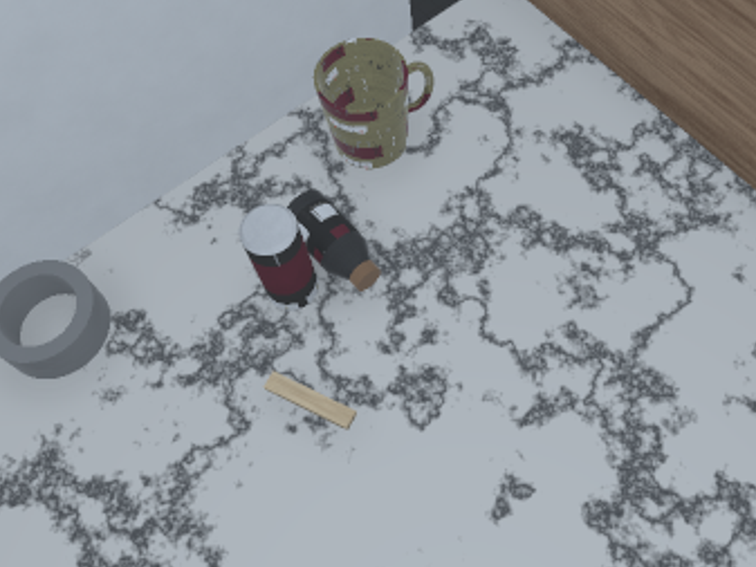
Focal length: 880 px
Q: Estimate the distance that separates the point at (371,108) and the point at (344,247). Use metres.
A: 0.141
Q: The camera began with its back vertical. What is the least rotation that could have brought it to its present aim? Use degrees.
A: 65
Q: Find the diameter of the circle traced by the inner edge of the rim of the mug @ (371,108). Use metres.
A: 0.089
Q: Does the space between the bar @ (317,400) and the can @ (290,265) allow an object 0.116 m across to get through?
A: nope
